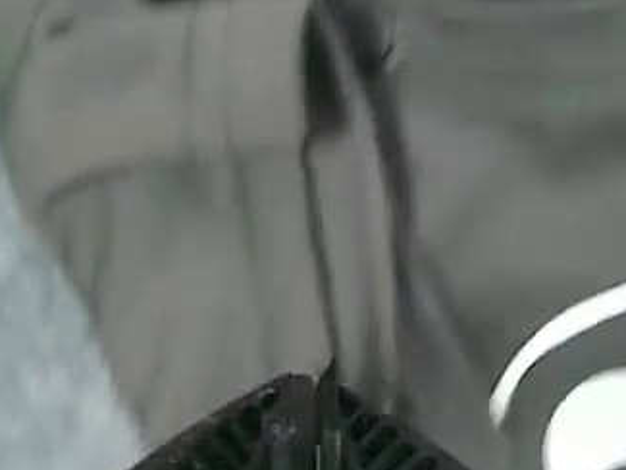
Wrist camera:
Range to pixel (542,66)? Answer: 6.2 in
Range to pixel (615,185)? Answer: 6.7 in
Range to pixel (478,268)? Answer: 6.8 in
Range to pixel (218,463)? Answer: 4.4 in
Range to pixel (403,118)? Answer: 6.3 in
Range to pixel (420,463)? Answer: 4.3 in
